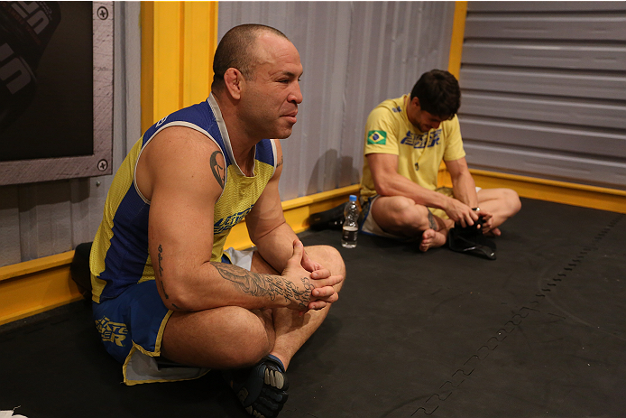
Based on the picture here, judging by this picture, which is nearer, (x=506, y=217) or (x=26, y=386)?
(x=26, y=386)

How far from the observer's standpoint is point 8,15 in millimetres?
1787

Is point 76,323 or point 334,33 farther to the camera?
point 334,33

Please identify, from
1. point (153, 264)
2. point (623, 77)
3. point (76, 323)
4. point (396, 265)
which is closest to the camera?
point (153, 264)

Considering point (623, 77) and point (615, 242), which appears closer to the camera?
point (615, 242)

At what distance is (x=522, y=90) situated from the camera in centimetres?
486

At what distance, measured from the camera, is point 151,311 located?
1561mm

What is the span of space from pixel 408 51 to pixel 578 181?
1.89 m

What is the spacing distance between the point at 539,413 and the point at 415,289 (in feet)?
3.26

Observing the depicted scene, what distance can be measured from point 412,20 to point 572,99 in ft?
5.18

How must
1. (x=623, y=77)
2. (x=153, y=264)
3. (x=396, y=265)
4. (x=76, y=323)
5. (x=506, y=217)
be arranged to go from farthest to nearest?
(x=623, y=77), (x=506, y=217), (x=396, y=265), (x=76, y=323), (x=153, y=264)

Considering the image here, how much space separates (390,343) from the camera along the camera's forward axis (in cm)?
202

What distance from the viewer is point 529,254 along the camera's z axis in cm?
322

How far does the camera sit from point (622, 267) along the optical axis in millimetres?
3053

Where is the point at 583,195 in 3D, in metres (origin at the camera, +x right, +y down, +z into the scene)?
(2.35, -0.12, 4.68)

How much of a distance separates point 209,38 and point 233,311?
63.5 inches

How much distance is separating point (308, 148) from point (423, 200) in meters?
0.87

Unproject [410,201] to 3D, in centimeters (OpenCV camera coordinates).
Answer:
(57, -4, 313)

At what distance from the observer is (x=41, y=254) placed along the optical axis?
2176 millimetres

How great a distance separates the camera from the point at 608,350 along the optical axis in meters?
2.05

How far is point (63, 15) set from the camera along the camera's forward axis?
1947 mm

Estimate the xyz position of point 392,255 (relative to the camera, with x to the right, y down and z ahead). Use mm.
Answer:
(453, 266, 3057)

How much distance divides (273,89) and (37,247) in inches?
49.5
